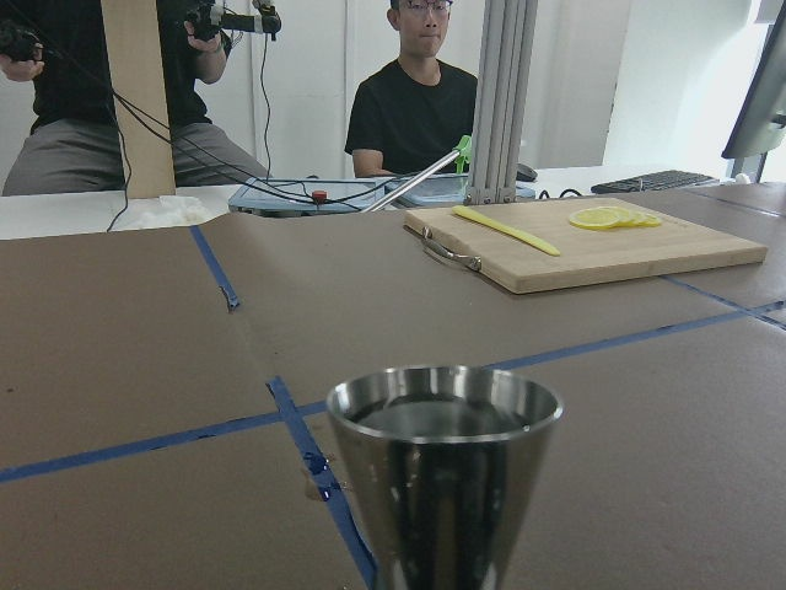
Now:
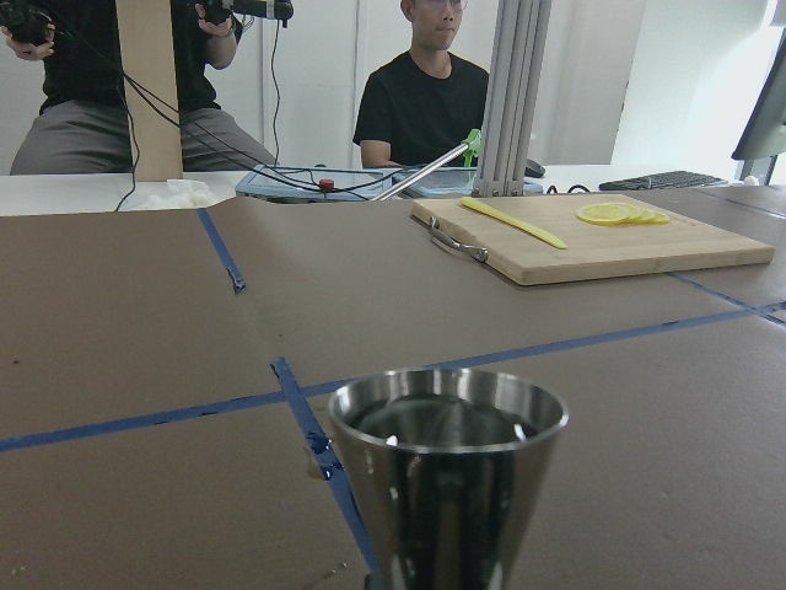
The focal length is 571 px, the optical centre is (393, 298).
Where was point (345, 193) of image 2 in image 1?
[338, 204]
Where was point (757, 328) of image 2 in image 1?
[752, 330]
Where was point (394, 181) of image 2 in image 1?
[387, 190]
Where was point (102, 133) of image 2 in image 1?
[94, 151]
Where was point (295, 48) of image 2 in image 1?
[284, 60]
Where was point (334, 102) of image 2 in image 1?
[325, 112]
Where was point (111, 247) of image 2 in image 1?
[104, 269]
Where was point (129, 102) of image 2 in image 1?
[119, 120]
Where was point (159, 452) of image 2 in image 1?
[155, 479]
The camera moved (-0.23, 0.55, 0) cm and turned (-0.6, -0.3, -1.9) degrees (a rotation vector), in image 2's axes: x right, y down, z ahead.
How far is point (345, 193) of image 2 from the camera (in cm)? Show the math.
Same point in image 1: (338, 204)
Lens distortion: small
Corrected for the turn = (338, 204) rotated by (0.6, 0.3, 1.9) degrees = (344, 196)
Shift in y = 196 - 193 = 3 px, too small to triangulate
Depth: about 106.5 cm
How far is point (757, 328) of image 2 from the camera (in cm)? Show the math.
Same point in image 1: (752, 330)
Lens distortion: small
Corrected for the turn = (752, 330) rotated by (0.6, 0.3, 1.9) degrees = (755, 336)
Shift in y = 336 - 328 = 8 px, too small to triangulate
Depth: about 45.4 cm
